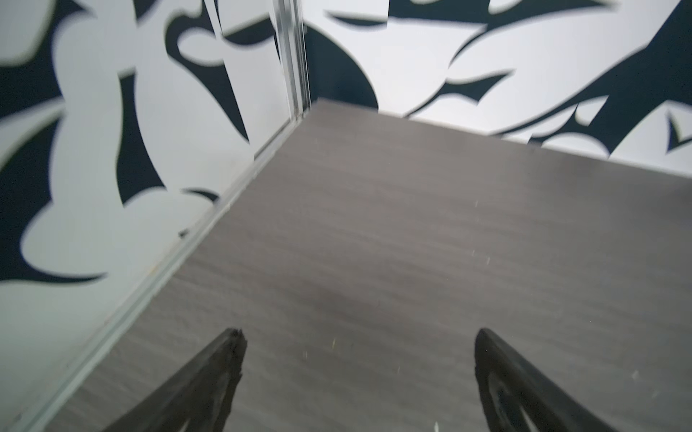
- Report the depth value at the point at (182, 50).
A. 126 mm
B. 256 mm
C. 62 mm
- B
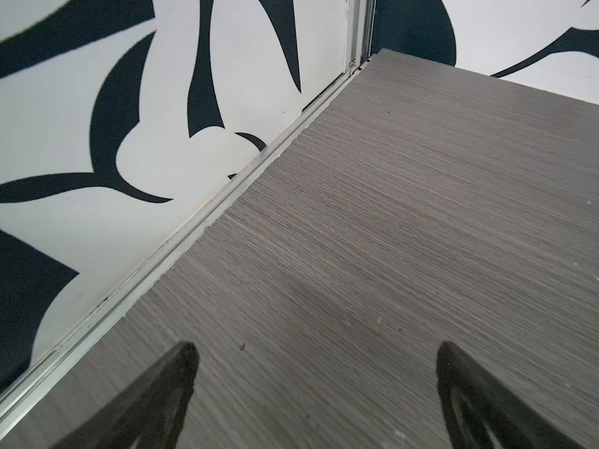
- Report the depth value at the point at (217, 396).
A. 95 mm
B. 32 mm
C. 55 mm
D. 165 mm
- D
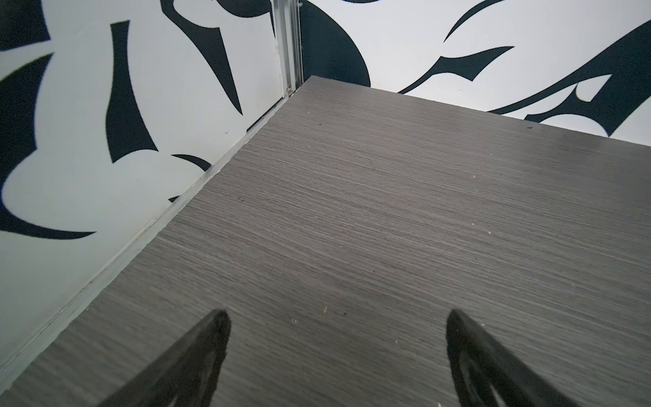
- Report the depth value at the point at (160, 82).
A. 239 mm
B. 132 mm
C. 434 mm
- A
